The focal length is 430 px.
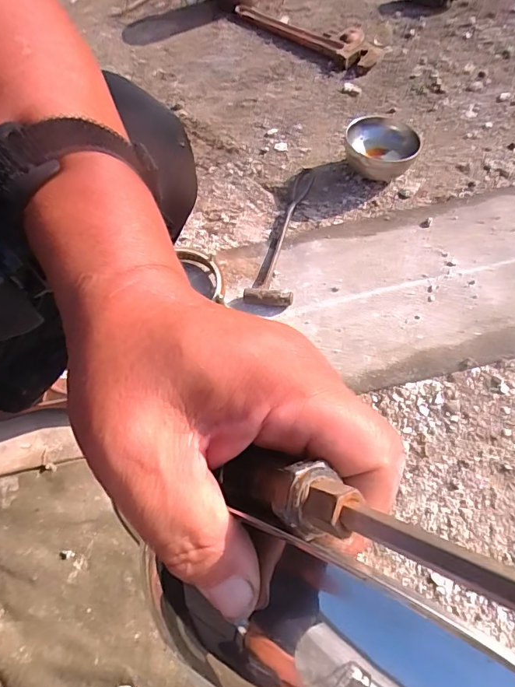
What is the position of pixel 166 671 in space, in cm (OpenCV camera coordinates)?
(-9.3, 33.9, 45.4)

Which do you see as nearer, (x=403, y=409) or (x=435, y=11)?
(x=403, y=409)

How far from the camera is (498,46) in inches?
32.61

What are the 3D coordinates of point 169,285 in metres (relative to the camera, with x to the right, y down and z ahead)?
(-0.033, -0.022, 0.168)

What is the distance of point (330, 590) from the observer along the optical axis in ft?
0.499

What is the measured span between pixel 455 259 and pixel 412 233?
0.272ft

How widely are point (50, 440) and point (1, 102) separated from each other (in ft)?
1.633

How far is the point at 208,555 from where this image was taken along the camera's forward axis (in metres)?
0.128

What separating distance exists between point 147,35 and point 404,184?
86.5 cm

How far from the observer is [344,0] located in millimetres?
1075

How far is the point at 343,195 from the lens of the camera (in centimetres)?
77.1

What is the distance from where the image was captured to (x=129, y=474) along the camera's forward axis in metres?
0.126

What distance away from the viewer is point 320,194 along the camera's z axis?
783 millimetres

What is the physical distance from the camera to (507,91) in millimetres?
785

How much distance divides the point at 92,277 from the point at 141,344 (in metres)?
0.044

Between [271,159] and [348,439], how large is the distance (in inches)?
32.63

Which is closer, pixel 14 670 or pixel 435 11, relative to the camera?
pixel 14 670

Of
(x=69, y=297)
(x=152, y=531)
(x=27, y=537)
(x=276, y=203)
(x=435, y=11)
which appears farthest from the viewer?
(x=435, y=11)

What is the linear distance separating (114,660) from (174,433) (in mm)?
470

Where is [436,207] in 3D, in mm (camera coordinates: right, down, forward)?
(298, -227, 705)

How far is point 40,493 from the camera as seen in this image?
564 millimetres

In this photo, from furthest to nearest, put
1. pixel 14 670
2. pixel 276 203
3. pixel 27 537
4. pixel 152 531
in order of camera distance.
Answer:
pixel 276 203 > pixel 27 537 > pixel 14 670 > pixel 152 531

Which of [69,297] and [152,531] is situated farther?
[69,297]
